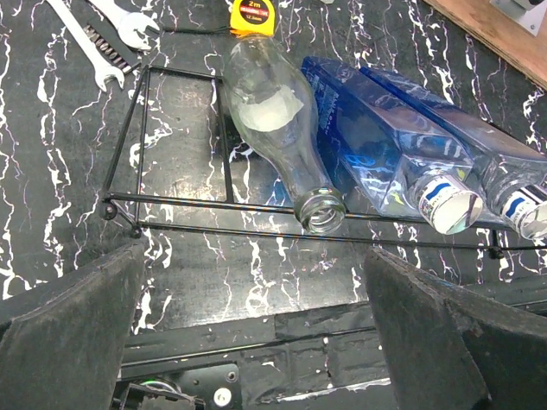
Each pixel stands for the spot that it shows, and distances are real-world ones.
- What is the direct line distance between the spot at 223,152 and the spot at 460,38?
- Somewhere around 43.3 centimetres.
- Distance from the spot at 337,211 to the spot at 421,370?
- roughly 14.7 centimetres
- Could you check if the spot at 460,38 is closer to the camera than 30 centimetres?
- no
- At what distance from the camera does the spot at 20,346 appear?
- 7.1 centimetres or so.
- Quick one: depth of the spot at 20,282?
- The camera is 38.0 centimetres from the spot at 20,282.
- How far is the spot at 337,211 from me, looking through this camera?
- 24.1 centimetres, roughly.
